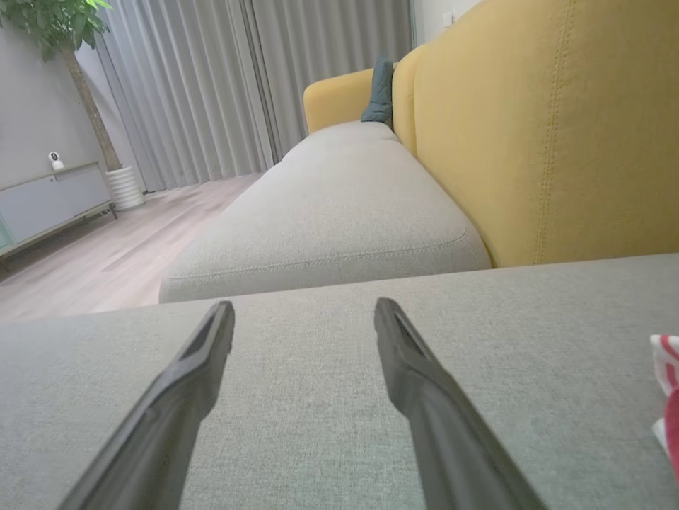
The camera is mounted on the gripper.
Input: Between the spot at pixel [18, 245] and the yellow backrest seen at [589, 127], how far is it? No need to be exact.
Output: 107in
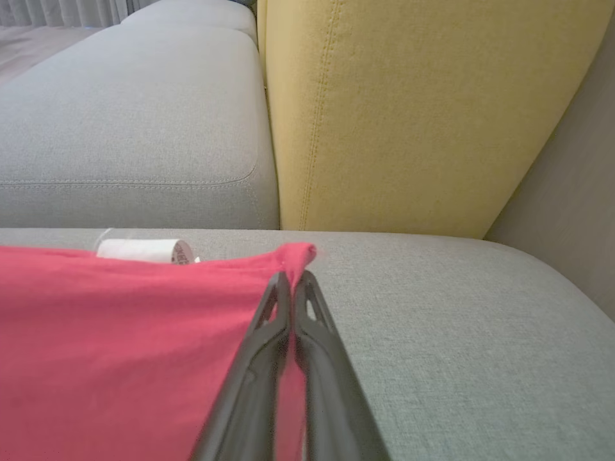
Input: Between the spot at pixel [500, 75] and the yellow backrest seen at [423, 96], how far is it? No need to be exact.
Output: 3in
